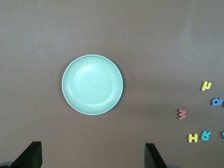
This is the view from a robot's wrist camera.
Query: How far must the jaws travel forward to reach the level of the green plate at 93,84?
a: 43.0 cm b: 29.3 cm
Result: a: 43.0 cm
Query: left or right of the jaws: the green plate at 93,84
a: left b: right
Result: a: left
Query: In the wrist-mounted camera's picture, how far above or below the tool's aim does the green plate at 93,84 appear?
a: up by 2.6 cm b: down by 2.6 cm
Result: a: up by 2.6 cm
